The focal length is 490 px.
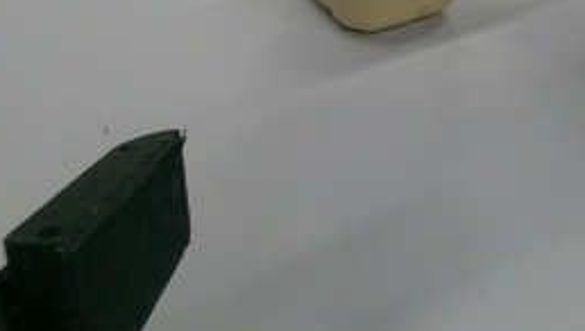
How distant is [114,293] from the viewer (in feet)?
0.243

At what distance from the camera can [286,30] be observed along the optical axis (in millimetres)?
273

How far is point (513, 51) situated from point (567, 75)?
3.3 cm

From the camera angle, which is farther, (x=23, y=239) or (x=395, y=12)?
(x=395, y=12)

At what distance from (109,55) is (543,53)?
23.9cm

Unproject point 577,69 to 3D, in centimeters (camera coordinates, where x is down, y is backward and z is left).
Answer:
(-5.5, -26.2, -16.3)

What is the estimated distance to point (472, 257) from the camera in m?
0.190

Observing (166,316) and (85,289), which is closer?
(85,289)

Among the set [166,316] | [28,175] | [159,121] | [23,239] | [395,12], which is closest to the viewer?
[23,239]

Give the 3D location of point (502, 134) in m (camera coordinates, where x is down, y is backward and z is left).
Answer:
(-0.015, -0.229, -0.102)

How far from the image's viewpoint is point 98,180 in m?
0.080

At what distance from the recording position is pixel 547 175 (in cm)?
21.5

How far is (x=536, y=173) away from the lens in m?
0.216

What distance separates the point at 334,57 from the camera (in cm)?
26.0

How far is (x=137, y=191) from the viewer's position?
0.079 metres

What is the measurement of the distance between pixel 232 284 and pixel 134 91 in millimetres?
111

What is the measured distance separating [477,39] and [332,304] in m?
0.183

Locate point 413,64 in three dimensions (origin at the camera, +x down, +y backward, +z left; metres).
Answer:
(-0.055, -0.260, -0.066)

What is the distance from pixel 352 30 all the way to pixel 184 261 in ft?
0.527

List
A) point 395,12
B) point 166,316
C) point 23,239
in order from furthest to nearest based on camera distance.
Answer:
point 395,12
point 166,316
point 23,239

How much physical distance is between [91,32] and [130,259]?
222 millimetres

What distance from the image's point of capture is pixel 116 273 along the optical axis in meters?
0.075

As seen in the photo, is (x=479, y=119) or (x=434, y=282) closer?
(x=434, y=282)
